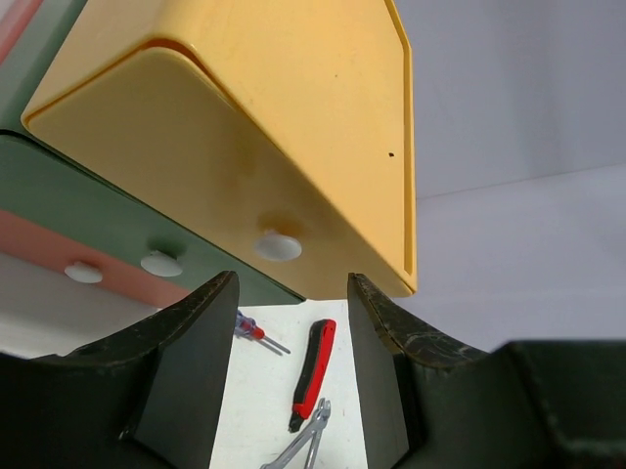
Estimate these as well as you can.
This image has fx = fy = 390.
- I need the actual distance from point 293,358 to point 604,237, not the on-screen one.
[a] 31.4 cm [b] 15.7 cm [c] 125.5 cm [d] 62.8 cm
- [d]
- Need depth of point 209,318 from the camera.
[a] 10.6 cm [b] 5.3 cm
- [a]
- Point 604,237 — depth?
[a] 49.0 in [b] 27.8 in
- [b]
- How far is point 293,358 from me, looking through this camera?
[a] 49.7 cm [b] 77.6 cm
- [a]
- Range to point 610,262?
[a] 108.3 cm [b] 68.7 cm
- [b]
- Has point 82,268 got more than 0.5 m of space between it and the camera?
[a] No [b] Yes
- [a]
